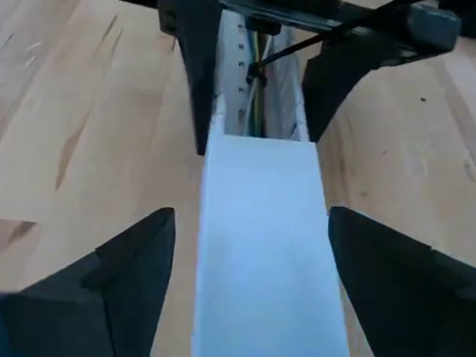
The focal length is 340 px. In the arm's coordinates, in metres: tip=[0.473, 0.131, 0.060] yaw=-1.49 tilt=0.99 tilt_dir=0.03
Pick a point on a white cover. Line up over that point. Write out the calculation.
White cover: pixel (261, 255)
Going straight down, the gripper lands at: (247, 248)
Error right in the picture ≈ 0.005 m
Error up in the picture ≈ -0.001 m
Picture right, in the arm's axes = (cos(yaw), sin(yaw)) = (cos(-1.49), sin(-1.49)) = (0.081, -0.997)
Picture up, in the arm's axes = (-sin(yaw), cos(yaw)) = (0.997, 0.081)
Move = error right × picture right + error up × picture up = 0.005 × (0.081, -0.997) + (-0.001) × (0.997, 0.081) = (-0.001, -0.005) m
Goal = tip + move = (0.473, 0.131) + (-0.001, -0.005) = (0.472, 0.126) m
Length of the move = √((-0.001)² + (-0.005)²) = 0.005 m
Lined up to begin with (within 0.02 m)? 0.005 < 0.02, so yes
